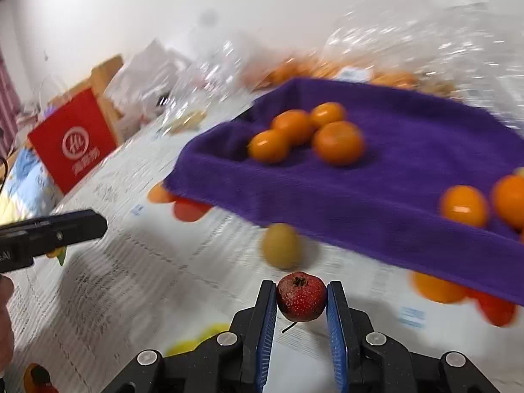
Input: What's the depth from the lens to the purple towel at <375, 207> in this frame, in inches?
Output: 5.7 in, roughly.
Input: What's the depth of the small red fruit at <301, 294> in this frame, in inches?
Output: 4.3 in, roughly.
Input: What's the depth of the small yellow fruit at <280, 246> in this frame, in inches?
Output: 6.1 in, roughly.
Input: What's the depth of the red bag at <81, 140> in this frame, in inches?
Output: 20.4 in, roughly.
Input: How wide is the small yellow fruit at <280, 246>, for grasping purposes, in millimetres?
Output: Looks like 24 mm.
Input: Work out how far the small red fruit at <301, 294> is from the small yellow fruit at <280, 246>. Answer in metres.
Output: Looks like 0.048 m.
